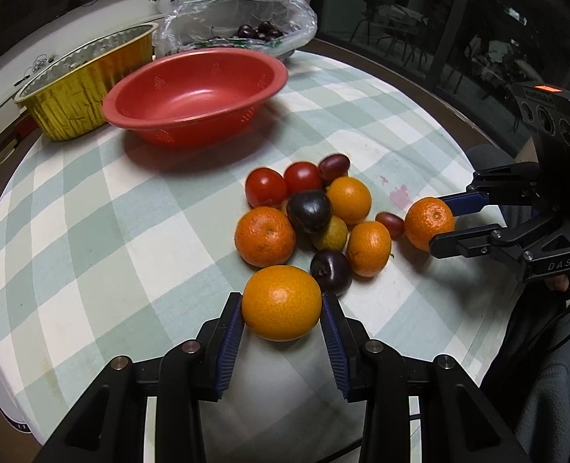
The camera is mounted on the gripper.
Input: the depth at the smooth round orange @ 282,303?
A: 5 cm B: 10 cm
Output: B
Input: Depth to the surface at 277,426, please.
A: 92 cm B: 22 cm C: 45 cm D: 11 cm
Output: D
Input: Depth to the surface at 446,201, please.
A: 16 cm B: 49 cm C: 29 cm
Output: A
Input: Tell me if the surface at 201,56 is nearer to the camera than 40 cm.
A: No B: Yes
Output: B
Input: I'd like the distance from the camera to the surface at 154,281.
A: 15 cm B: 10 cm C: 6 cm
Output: A
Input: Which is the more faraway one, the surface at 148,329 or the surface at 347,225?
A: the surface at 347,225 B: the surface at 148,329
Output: A
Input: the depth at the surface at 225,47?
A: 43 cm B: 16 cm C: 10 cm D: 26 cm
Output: D
